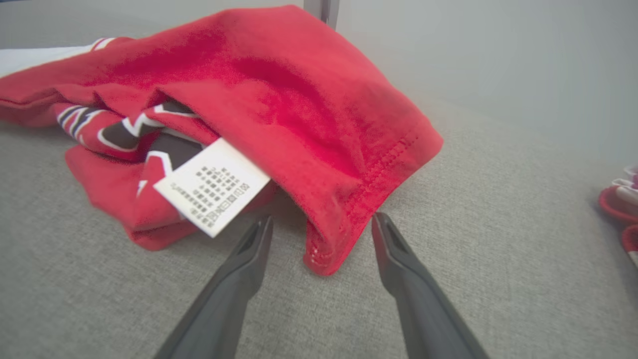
Can you estimate how wide the white care label near column 214, row 191 actually is in millimeters?

~30 mm

From where this photo was taken, how far away is the white care label near column 214, row 191 in millimeters?

~86 mm

